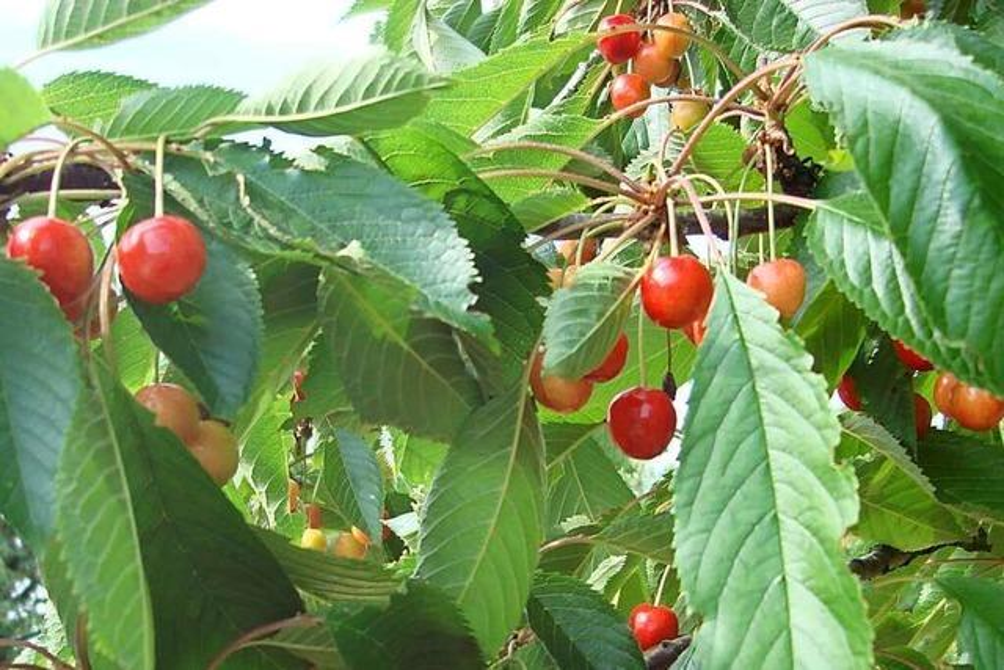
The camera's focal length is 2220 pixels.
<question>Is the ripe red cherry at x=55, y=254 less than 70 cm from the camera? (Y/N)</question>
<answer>Y</answer>
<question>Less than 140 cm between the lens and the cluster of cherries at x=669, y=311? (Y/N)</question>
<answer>Y</answer>
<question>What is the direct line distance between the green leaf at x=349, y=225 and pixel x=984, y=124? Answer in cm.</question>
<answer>15.3</answer>
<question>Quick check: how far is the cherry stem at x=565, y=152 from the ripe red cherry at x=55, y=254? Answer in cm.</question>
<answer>18.9</answer>
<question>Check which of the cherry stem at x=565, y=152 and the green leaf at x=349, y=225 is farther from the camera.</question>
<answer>cherry stem</answer>
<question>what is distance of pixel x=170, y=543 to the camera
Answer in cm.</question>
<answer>54.6</answer>
